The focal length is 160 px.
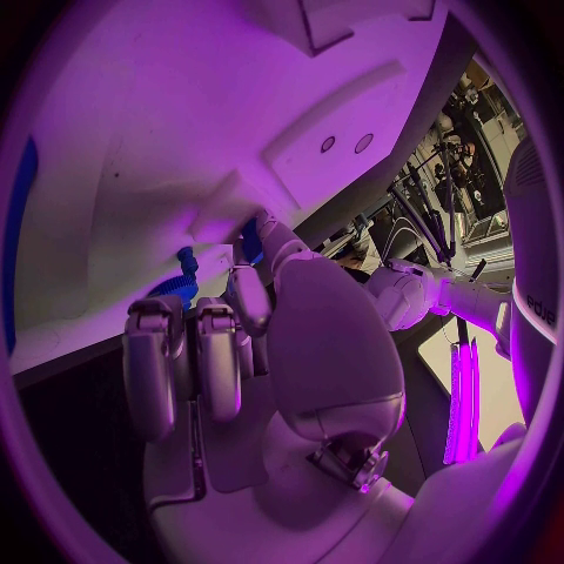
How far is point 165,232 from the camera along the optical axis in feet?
0.28

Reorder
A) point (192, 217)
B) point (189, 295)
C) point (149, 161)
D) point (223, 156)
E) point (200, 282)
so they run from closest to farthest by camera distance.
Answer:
point (149, 161) < point (223, 156) < point (192, 217) < point (189, 295) < point (200, 282)

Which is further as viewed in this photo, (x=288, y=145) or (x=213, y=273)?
(x=213, y=273)

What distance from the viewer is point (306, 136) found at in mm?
79

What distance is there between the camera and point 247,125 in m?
0.06

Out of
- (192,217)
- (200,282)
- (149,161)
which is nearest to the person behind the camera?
(149,161)

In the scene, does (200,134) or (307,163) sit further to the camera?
(307,163)

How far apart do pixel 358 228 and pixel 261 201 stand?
1.44 m

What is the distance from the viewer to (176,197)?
71mm

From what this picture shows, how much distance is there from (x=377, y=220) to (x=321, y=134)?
1495mm

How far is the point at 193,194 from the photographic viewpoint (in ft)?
0.25

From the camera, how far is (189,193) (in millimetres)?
75

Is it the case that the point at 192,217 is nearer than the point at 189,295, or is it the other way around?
the point at 192,217

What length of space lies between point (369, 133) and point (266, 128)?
0.10 metres

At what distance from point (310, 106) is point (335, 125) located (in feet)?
0.07

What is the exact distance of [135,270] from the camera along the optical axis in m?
0.09

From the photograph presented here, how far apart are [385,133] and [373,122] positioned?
46 millimetres

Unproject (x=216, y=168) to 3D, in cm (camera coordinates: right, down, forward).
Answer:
(-3.3, -4.9, 7.4)

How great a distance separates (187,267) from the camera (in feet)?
0.37

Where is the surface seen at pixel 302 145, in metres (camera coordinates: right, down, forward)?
(0.015, -0.068, 0.084)

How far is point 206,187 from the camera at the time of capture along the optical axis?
80 mm

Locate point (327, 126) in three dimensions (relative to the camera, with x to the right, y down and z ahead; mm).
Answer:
(31, -77, 78)

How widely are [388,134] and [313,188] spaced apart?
0.10 meters
